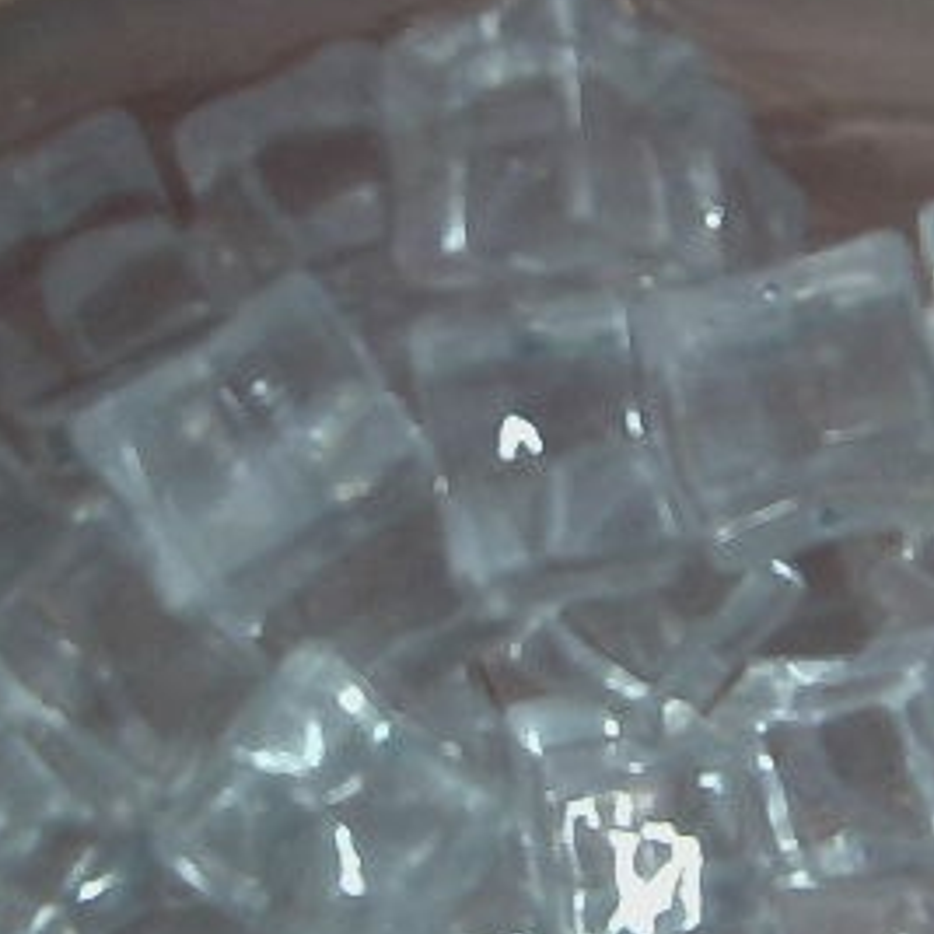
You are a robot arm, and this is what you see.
the ice at [795, 386] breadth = 2 centimetres.
